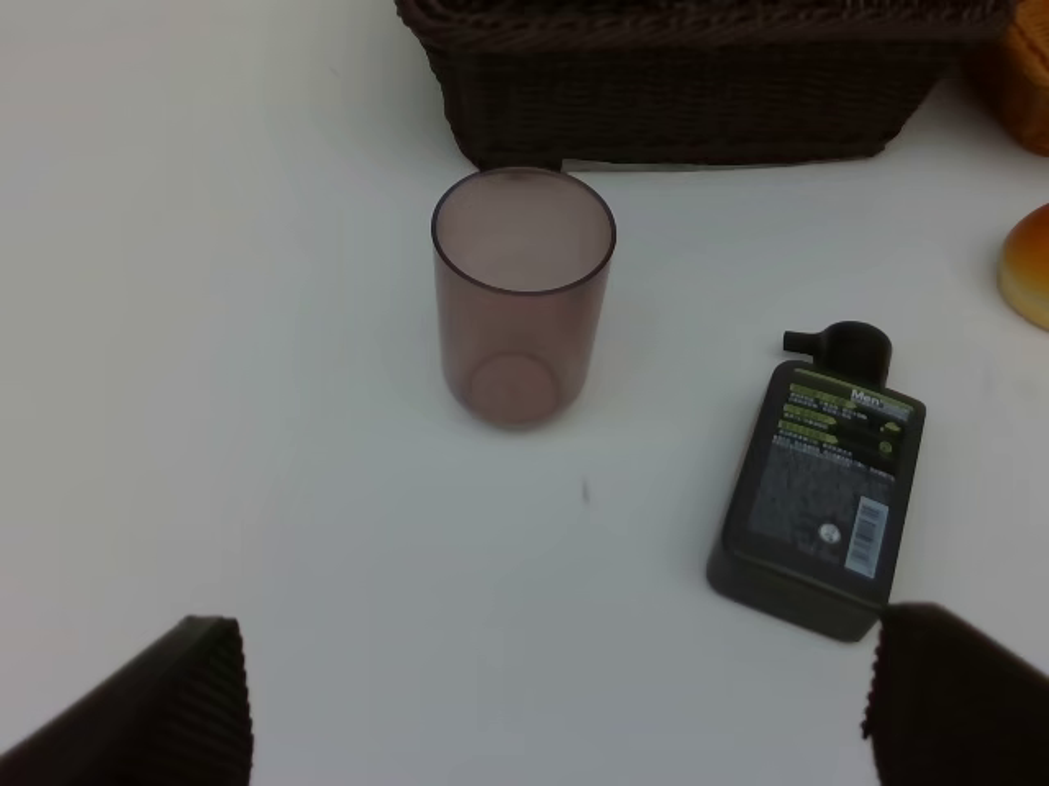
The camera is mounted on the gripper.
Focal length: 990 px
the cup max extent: 11.1 centimeters
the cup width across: 6.4 centimeters
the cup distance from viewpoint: 35.4 centimeters
